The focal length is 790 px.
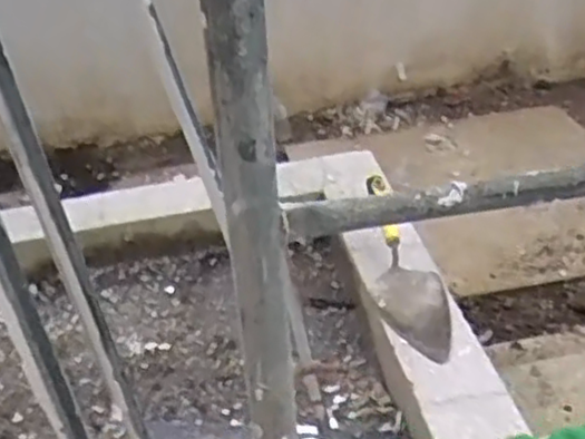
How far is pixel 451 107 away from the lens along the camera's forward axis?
9.372 ft

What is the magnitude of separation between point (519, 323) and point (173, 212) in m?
0.956

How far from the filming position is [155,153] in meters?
2.779

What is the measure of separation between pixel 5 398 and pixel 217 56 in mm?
828

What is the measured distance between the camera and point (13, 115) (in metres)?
0.671

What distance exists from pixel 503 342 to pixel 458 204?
1274mm

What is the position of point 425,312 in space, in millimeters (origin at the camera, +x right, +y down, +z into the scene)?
(181, 127, 1083)

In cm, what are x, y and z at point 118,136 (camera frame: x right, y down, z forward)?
(-60.5, -28.9, 276.5)

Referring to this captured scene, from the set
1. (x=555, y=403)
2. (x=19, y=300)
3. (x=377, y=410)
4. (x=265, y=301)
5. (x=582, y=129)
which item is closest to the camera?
(x=265, y=301)

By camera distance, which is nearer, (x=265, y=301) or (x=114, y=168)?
(x=265, y=301)

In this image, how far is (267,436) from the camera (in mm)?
716

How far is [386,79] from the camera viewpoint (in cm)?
285.9

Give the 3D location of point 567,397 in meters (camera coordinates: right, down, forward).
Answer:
(0.582, 0.376, 1.677)

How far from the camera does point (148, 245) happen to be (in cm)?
137.7

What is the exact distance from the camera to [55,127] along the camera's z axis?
2.707m

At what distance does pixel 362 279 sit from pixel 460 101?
1.857 meters

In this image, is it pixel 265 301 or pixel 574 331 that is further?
pixel 574 331

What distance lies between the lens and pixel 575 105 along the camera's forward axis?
2.771 meters

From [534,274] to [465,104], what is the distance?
1008 mm

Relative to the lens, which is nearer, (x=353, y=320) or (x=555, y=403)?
(x=353, y=320)

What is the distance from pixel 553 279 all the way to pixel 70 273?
5.126 ft

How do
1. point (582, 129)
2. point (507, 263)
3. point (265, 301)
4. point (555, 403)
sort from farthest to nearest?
point (582, 129) → point (507, 263) → point (555, 403) → point (265, 301)

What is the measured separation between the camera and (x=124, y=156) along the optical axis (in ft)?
9.061
